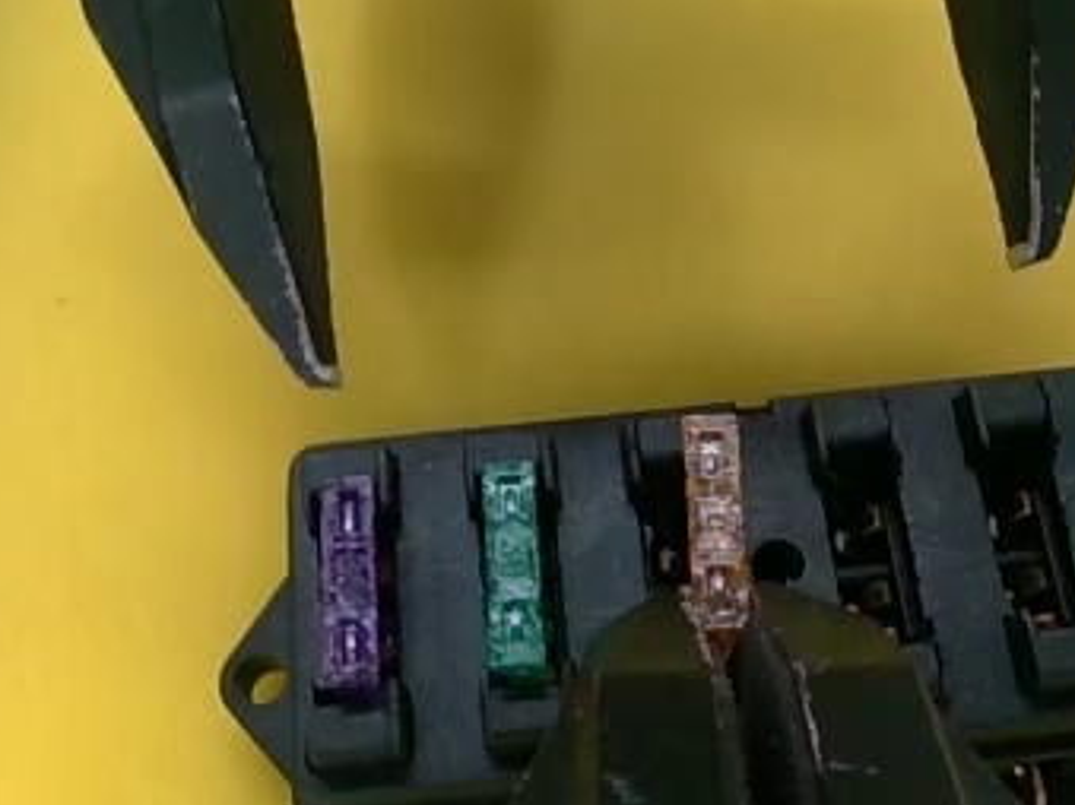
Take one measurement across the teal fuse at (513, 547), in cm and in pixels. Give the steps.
Actual span ~ 2.0 cm
Edges: (512, 463), (517, 685)
Span in pixels = sqrt((517 - 512)**2 + (685 - 463)**2) = 222 px
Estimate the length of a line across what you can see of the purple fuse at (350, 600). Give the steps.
Actual span ~ 2.1 cm
Edges: (350, 476), (350, 701)
Span in pixels = 701 - 476 = 225 px
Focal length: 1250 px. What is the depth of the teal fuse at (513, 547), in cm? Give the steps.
Depth = focal length * actual span / span in pixels = 1250 * 2.0 / 222 = 11.3 cm
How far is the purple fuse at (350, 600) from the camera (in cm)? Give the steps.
Depth = focal length * actual span / span in pixels = 1250 * 2.1 / 225 = 11.7 cm
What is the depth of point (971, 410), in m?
0.12
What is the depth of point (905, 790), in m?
0.07
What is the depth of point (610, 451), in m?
0.12
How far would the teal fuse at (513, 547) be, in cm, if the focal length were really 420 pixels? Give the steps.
Depth = focal length * actual span / span in pixels = 420 * 2.0 / 222 = 3.8 cm
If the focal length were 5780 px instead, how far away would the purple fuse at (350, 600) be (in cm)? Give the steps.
Depth = focal length * actual span / span in pixels = 5780 * 2.1 / 225 = 53.9 cm
